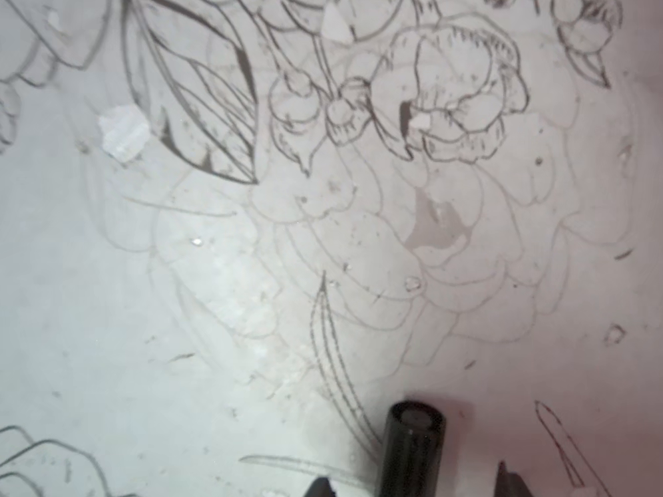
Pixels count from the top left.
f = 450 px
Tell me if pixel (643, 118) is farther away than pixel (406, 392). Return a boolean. False
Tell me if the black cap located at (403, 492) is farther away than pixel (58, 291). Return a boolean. False
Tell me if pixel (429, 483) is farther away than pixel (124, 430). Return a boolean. False
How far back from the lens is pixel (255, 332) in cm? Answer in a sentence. From the lens, pixel (255, 332) is about 11.0 cm away.
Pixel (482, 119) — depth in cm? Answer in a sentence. By my estimate, pixel (482, 119) is 9.0 cm from the camera.
